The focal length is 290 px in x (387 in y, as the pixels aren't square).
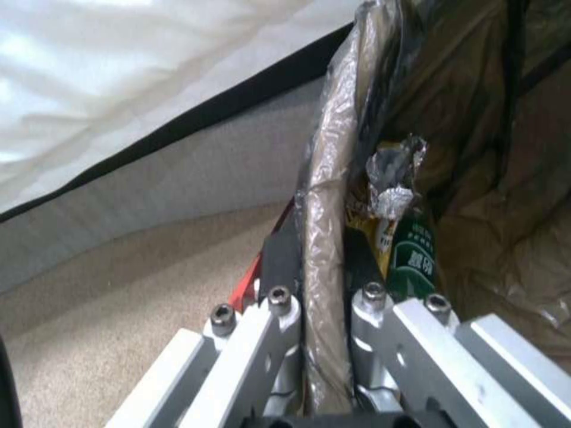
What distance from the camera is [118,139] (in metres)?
0.29

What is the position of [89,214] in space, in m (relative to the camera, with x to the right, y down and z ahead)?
(-0.342, -0.002, 0.502)

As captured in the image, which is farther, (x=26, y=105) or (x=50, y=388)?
(x=50, y=388)

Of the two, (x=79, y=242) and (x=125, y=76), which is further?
(x=79, y=242)

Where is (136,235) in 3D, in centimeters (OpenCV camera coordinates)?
(-28.8, 2.8, 55.9)

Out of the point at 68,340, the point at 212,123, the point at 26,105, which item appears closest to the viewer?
the point at 26,105

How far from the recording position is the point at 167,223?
1.822 ft

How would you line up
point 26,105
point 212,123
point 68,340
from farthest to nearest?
point 68,340 → point 212,123 → point 26,105

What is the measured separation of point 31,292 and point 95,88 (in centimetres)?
47.4

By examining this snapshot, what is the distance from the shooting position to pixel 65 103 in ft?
0.81

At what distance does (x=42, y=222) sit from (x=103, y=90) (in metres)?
0.36

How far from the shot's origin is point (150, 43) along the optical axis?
0.24 metres

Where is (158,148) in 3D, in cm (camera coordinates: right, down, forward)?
(-17.4, -6.9, 39.7)

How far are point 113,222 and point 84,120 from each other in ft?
1.00

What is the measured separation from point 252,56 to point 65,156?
0.20 metres

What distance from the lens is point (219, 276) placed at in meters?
0.51

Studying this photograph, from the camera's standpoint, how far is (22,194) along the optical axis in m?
0.30

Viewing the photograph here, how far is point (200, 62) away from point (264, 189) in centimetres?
26.4

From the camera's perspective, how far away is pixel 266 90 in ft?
1.20

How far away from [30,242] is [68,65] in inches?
16.04

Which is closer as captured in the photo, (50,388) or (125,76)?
(125,76)

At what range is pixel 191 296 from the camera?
49.3 cm

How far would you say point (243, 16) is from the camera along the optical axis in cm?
25.5
